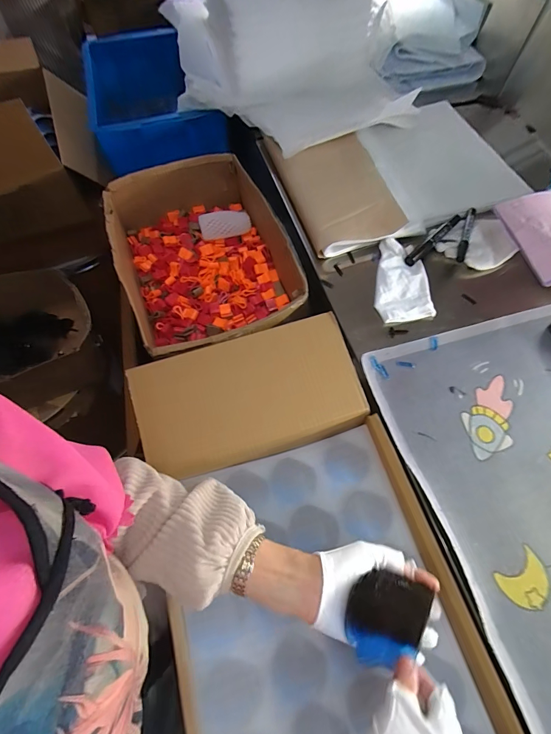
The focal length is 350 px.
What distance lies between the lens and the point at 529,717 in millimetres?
333

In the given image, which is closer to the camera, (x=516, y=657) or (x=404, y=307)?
(x=516, y=657)

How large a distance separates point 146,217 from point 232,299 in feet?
0.942

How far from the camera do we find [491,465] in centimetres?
43.6

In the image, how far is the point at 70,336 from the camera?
98.9 cm

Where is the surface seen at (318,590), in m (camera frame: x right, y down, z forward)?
(0.040, 0.207, 0.322)

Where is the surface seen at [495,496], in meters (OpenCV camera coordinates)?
(0.264, 0.155, 0.418)

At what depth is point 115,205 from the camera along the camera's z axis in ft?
2.348

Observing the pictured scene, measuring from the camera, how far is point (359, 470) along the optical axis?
1.602 ft

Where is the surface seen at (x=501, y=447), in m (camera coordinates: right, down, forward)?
(0.289, 0.103, 0.446)

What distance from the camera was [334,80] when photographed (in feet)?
2.470

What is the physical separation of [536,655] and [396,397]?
29.7 centimetres

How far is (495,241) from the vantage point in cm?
60.1

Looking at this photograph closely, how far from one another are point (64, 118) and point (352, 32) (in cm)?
70.0

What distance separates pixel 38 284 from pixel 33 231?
0.494 feet

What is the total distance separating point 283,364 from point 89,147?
838 millimetres

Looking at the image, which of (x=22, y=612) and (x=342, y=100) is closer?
(x=22, y=612)

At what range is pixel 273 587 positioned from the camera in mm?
325

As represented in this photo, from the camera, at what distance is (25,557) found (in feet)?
0.582

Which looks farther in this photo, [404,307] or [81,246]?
[81,246]

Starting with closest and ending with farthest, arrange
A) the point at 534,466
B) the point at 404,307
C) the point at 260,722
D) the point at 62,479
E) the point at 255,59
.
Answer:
the point at 62,479, the point at 260,722, the point at 534,466, the point at 404,307, the point at 255,59

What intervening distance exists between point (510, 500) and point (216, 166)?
77.7cm

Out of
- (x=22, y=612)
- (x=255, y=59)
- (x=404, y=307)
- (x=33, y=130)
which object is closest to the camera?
(x=22, y=612)
